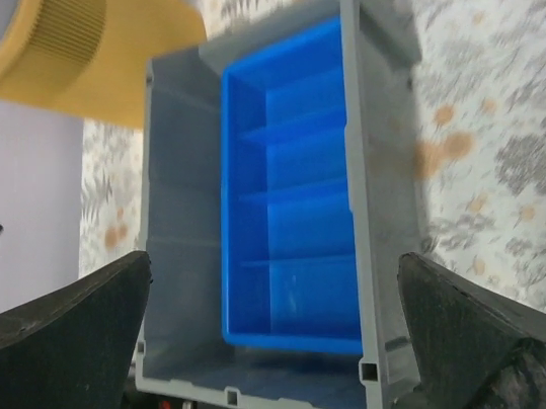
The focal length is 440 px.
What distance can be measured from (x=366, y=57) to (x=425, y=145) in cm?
14.2

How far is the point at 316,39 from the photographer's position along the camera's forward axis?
1.620ft

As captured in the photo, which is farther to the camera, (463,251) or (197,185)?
(197,185)

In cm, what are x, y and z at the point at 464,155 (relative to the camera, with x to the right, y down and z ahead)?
(20.2, -5.2, 46.0)

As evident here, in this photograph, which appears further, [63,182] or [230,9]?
[63,182]

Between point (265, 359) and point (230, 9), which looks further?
point (230, 9)

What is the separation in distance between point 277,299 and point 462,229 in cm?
24.8

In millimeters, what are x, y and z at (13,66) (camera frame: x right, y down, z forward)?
(-318, -169, 533)

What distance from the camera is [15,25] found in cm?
49.1

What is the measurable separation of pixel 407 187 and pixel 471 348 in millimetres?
384

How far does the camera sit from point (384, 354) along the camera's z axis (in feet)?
1.064

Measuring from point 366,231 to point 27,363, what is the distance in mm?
285

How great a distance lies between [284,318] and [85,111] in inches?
16.92

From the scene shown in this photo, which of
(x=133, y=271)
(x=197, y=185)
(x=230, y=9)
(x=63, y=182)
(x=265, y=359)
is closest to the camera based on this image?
(x=133, y=271)

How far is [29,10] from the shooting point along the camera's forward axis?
49.1 cm

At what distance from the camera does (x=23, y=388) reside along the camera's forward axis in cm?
7.6

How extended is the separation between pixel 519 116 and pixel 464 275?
16.9cm

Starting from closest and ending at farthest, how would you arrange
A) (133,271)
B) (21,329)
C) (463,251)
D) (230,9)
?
(21,329) → (133,271) → (463,251) → (230,9)

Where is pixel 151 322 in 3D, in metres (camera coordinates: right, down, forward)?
(-0.136, 0.132, 0.492)

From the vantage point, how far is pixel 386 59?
0.442 m

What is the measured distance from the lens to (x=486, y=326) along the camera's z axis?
85 mm

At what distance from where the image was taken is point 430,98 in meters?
0.490

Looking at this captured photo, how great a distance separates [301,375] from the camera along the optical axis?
1.447 feet
